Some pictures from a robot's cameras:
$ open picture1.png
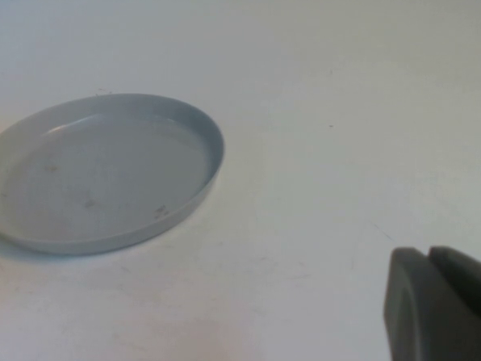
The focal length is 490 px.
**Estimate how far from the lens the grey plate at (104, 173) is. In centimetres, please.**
36.4 cm.

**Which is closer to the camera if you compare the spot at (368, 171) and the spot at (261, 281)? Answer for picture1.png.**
The spot at (261, 281).

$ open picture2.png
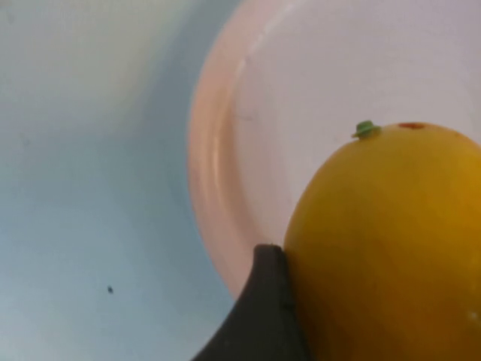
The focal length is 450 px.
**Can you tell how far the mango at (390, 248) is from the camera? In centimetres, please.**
9.0 cm.

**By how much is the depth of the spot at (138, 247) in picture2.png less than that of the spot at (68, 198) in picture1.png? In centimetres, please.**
11.7 cm.

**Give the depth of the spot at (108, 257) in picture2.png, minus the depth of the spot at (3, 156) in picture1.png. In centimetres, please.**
-14.1 cm.

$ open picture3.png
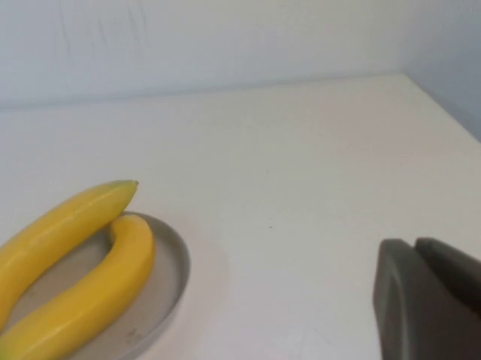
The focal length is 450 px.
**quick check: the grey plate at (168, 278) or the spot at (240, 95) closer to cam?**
The grey plate at (168, 278).

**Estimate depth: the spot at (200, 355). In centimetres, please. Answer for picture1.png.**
25.1 cm.

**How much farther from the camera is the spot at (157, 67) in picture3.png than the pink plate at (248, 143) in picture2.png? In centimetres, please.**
44.7 cm.

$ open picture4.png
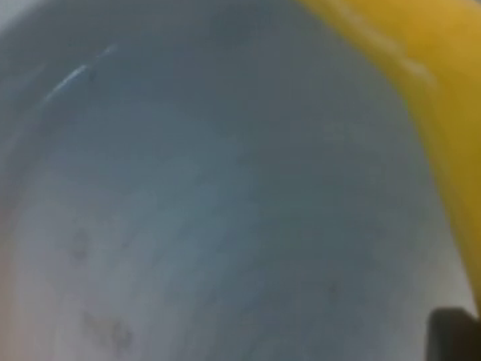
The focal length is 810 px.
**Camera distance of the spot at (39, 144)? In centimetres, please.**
16.7 cm.

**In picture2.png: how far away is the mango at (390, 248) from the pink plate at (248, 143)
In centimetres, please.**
13.1 cm.

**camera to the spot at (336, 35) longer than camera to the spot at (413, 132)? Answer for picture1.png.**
Yes.

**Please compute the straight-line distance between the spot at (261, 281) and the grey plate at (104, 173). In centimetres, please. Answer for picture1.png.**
15.2 cm.

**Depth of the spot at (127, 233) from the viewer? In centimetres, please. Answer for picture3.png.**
39.0 cm.

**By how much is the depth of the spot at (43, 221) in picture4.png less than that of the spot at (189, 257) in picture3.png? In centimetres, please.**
22.9 cm.

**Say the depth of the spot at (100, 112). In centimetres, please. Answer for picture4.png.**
16.3 cm.

